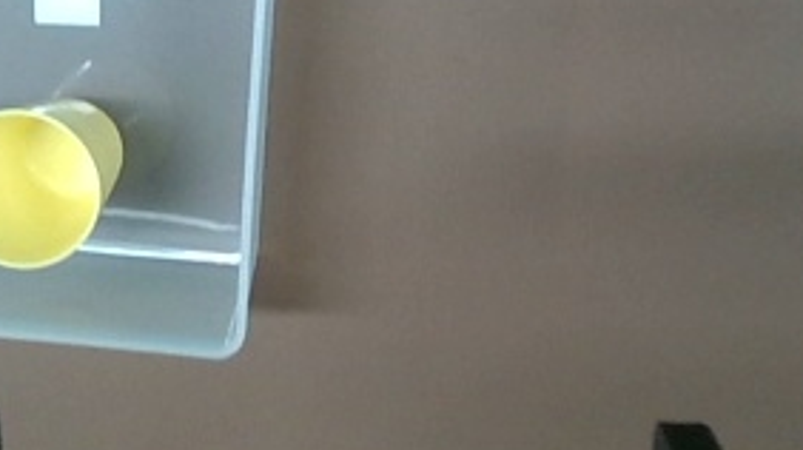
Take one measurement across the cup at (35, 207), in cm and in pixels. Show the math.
Real size ≈ 7.7 cm
Endpoints: (21, 109), (44, 267)
Size in pixels = sqrt((44 - 21)^2 + (267 - 109)^2) = 160 px
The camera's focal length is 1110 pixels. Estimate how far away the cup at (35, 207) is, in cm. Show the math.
Depth = focal length * real size / size in pixels = 1110 * 7.7 / 160 = 53.4 cm
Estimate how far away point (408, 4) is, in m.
0.586
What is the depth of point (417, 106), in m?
0.594
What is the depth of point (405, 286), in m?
0.608
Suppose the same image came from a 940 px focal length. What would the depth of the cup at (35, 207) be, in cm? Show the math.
Depth = focal length * real size / size in pixels = 940 * 7.7 / 160 = 45.2 cm
